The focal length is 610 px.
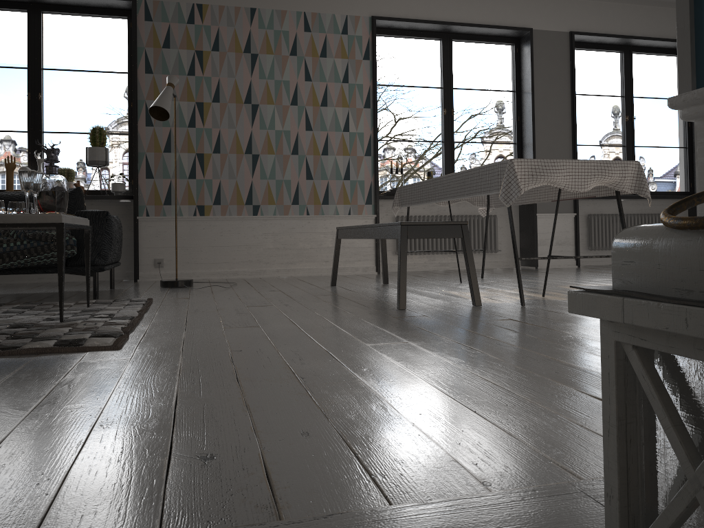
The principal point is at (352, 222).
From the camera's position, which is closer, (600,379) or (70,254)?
(600,379)

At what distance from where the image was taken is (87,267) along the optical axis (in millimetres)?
3396

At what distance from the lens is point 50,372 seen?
1.77 metres

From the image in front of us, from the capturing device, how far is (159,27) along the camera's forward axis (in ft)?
18.7

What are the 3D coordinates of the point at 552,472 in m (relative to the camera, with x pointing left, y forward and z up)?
(-0.32, 0.98, -0.40)

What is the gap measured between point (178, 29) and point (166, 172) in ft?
4.46

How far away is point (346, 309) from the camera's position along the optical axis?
3217 mm

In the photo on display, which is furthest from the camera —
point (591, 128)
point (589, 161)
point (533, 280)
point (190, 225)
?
point (591, 128)

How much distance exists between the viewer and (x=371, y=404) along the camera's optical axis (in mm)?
1386

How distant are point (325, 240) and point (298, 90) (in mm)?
1506

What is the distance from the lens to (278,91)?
235 inches

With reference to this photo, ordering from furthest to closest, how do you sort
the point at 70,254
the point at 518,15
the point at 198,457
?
the point at 518,15 > the point at 70,254 > the point at 198,457

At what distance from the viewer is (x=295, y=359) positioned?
192 centimetres

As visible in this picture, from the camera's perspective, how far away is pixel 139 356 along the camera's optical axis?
1.99 meters

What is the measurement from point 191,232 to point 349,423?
4.73 m

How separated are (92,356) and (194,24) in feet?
14.7

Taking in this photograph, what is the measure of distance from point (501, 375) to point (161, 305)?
7.90ft

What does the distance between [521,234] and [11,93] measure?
3445cm

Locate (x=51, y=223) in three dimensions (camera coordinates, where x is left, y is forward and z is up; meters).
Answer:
(1.34, 2.71, 0.00)

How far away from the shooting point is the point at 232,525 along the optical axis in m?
0.81

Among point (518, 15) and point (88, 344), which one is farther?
point (518, 15)

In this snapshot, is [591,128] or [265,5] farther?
[591,128]

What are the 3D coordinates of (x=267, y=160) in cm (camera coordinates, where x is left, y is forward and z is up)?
(82, 592, 60)
